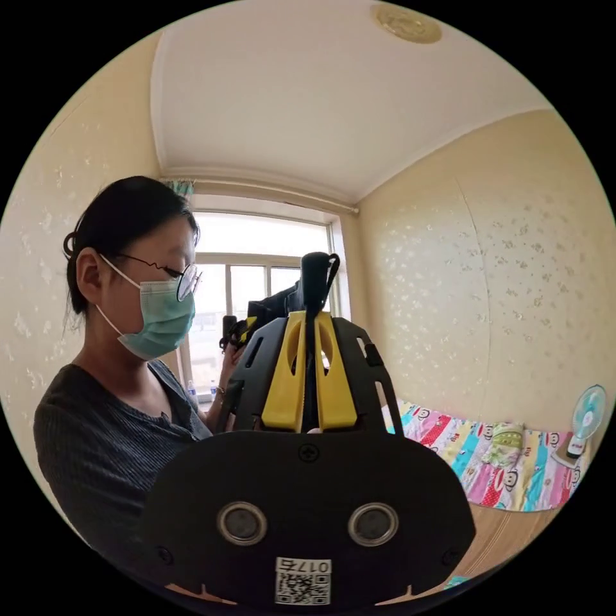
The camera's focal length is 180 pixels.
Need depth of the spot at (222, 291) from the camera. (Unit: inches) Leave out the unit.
68.2
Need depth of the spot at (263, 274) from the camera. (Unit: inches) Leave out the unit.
76.3
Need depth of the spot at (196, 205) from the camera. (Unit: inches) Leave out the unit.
62.4
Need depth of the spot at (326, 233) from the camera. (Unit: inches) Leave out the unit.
91.5
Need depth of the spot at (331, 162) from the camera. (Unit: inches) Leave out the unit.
60.3
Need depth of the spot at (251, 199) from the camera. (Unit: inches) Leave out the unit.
66.4
